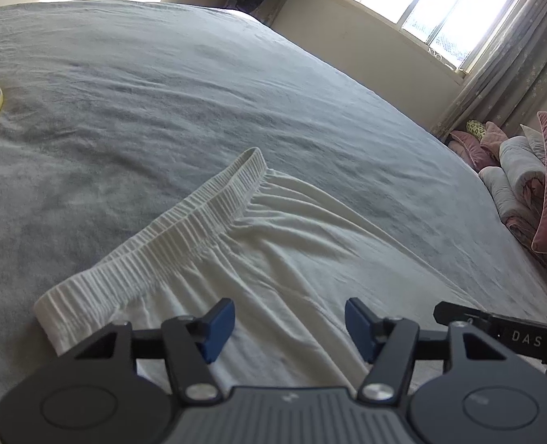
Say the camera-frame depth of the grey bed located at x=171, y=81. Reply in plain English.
The distance between the lens and the grey bed located at x=171, y=81 is 0.367 meters.
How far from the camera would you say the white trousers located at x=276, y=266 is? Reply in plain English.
Relative to the camera, the white trousers located at x=276, y=266 sit at a depth of 0.211 meters.
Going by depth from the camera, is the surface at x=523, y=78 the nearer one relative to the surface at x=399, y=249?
no
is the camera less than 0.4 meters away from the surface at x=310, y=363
yes
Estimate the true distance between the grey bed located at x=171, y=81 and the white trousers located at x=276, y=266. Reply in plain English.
The segment joining the grey bed located at x=171, y=81 and the white trousers located at x=276, y=266 has a length of 0.309 meters.
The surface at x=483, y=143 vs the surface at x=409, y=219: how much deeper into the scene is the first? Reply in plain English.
Seen from the camera, the surface at x=483, y=143 lies further off than the surface at x=409, y=219 by about 1.113 meters.
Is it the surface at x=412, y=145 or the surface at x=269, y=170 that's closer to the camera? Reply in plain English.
Between the surface at x=412, y=145 and the surface at x=269, y=170, the one that comes first in depth is the surface at x=269, y=170.
